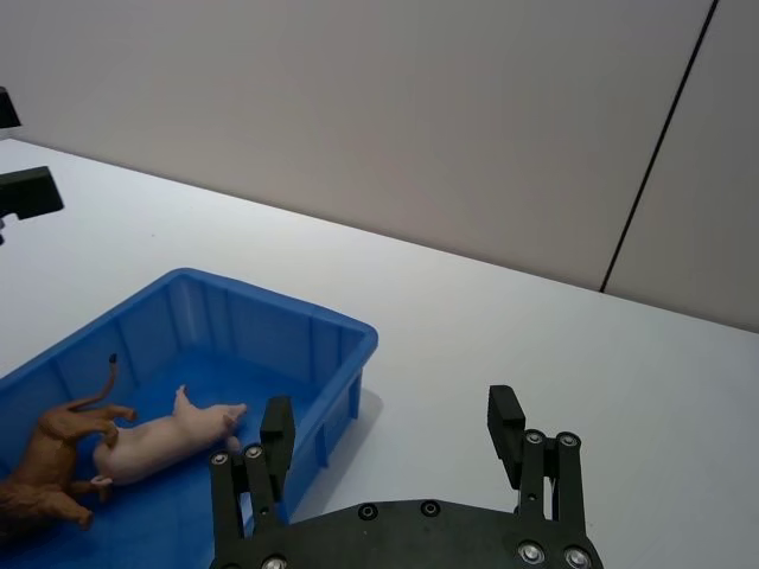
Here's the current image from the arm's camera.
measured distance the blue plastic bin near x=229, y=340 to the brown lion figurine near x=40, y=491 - 16 centimetres
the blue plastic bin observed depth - 38 centimetres
